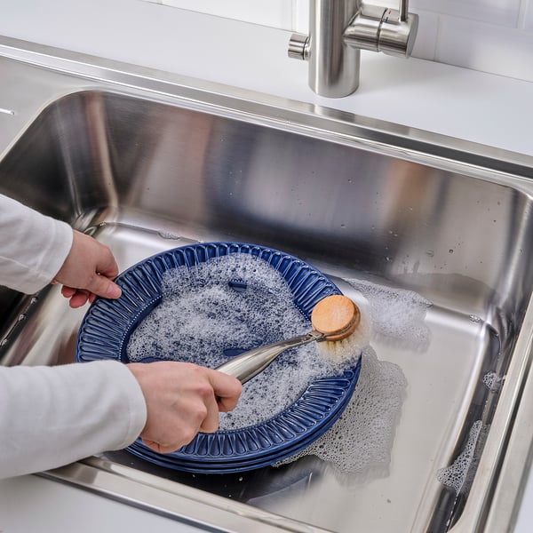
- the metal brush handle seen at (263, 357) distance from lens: 1103 millimetres.
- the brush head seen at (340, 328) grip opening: 52 millimetres.
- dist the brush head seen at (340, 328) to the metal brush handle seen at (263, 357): 87 millimetres.
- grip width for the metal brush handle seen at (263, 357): 18 millimetres.
